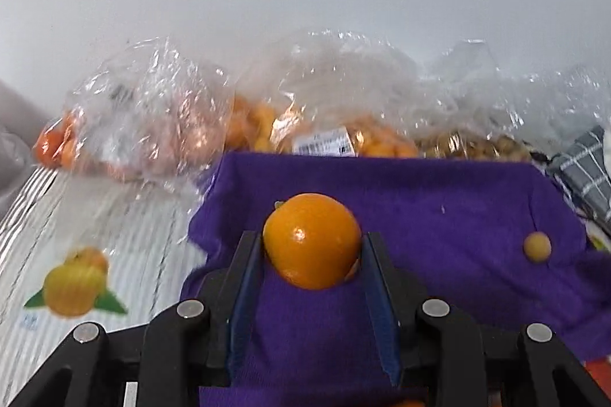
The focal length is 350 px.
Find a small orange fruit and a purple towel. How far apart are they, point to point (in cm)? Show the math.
Small orange fruit: pixel (312, 239), depth ≈ 10.8 cm
Purple towel: pixel (455, 224), depth ≈ 30.1 cm
Gap across the image ≈ 13.8 cm
Depth gap = 30.1 − 10.8 = 19.3 cm
Total distance = √(gap across the image² + depth gap²) = √(13.8² + 19.3²) = 23.7 cm
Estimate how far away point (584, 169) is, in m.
0.338
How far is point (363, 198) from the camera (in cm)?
31.6
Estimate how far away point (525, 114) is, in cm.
32.8
